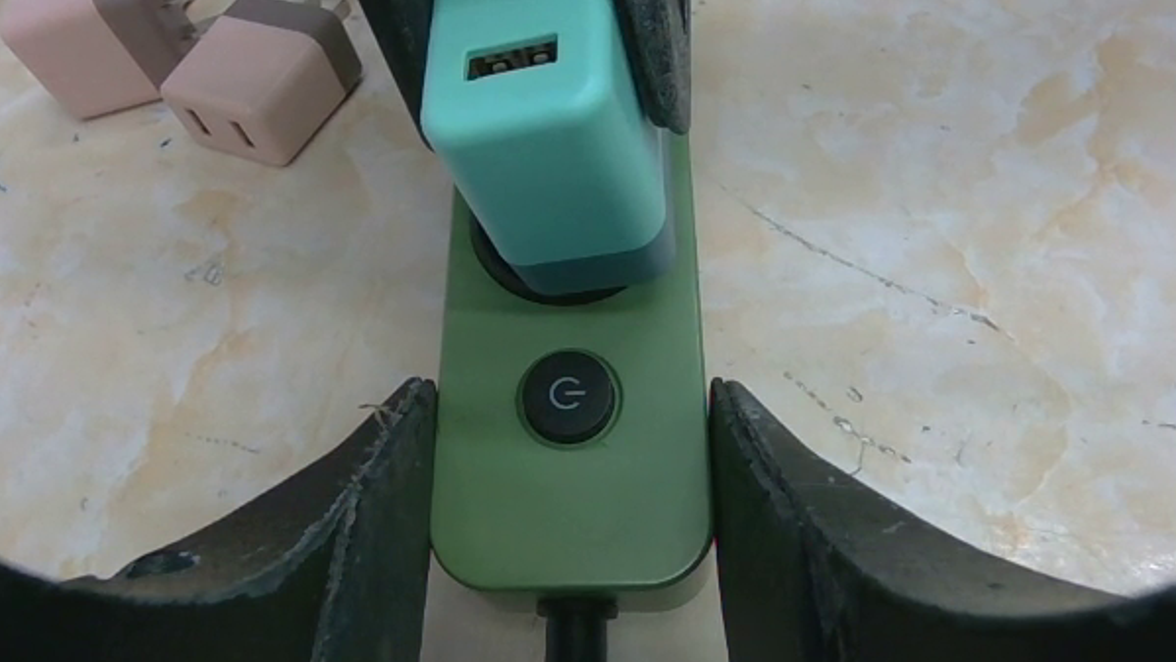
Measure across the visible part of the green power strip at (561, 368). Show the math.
Real size ≈ 4.4 cm
Edges: (441, 374), (702, 363)
Size in pixels = √((702 - 441)² + (374 - 363)²) = 261 px
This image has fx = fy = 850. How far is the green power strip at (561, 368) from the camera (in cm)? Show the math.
Distance from the camera = focal length × real size / size in pixels = 850 × 4.4 / 261 = 14.3 cm
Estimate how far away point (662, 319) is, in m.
0.143
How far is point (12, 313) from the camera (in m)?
0.239
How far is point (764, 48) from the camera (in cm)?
25.4
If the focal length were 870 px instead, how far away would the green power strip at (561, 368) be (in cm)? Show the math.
Distance from the camera = focal length × real size / size in pixels = 870 × 4.4 / 261 = 14.7 cm
